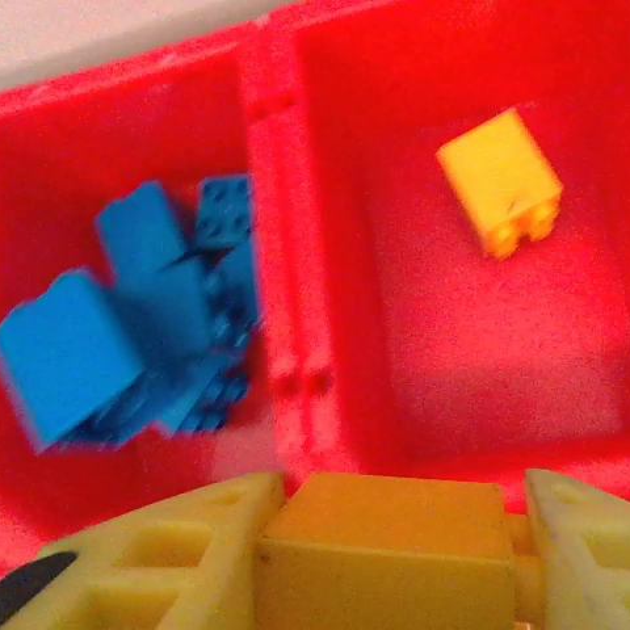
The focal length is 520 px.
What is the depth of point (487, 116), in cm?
22.5
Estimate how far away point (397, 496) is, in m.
0.08
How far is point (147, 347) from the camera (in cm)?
15.2
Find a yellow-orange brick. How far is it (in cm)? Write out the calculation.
Pixel: (383, 523)
Edges: (261, 551), (515, 551)
Apparent size = 515 - 261 = 254 px
Real size ≈ 3.4 cm
Depth = focal length × real size / apparent size = 520 × 3.4 / 254 = 7.0 cm
